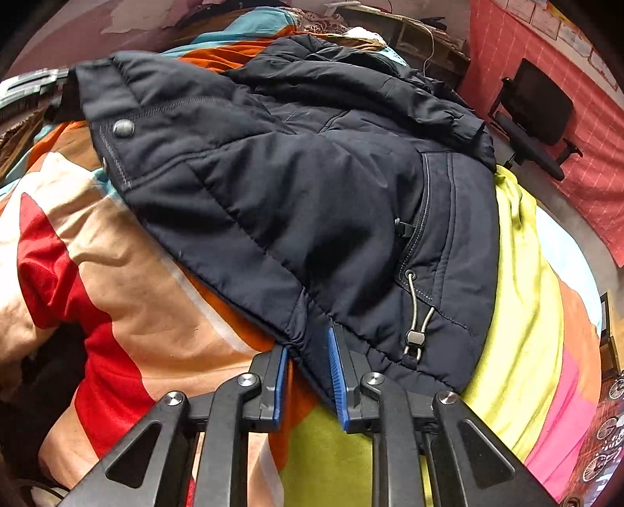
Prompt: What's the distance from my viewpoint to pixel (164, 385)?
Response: About 10.7 cm.

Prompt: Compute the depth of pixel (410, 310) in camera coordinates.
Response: 14.6 cm from the camera.

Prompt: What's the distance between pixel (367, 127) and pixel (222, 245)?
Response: About 25.4 cm apart.

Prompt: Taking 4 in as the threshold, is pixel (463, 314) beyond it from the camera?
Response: yes

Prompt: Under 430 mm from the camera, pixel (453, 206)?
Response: yes

